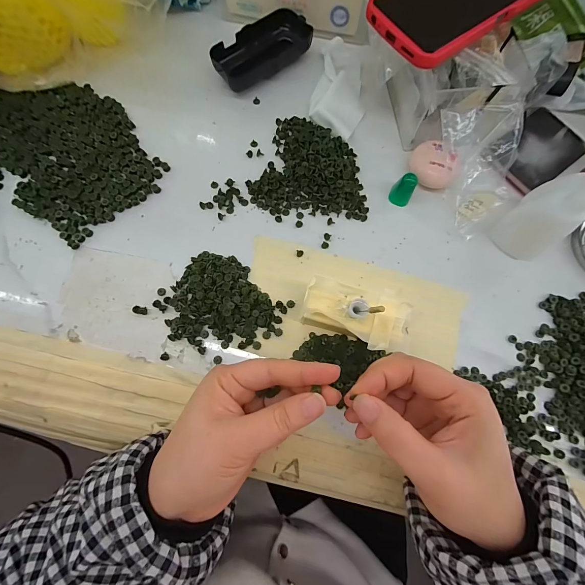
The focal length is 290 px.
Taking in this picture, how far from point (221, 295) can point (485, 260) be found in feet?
0.813

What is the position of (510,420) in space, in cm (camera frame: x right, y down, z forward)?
(18.0, 10.6, 24.1)

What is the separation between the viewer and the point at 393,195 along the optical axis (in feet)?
0.943

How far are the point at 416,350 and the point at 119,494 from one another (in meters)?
0.235

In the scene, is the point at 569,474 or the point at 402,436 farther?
the point at 569,474

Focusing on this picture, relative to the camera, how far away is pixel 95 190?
280 mm

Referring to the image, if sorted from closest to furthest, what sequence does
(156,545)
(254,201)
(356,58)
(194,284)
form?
(156,545), (194,284), (254,201), (356,58)

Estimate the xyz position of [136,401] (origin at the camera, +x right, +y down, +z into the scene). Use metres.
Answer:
(-0.126, 0.088, 0.237)

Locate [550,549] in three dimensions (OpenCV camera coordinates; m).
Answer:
(0.129, 0.128, 0.145)

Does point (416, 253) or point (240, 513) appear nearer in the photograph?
point (416, 253)

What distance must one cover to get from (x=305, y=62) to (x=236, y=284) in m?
0.263

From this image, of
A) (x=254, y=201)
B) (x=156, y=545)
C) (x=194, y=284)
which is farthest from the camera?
(x=254, y=201)

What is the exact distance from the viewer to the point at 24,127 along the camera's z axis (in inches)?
11.56

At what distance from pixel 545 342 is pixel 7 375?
1.506 ft

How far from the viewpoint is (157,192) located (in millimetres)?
287

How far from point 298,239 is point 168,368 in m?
0.163

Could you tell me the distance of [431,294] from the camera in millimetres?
268

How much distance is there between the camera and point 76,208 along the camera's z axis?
27.4 cm

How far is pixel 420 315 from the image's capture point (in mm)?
265

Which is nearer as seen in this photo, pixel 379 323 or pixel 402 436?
pixel 402 436

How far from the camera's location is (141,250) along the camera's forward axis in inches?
10.83

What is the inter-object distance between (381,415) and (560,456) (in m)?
0.194

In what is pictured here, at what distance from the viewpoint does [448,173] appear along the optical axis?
27.6cm
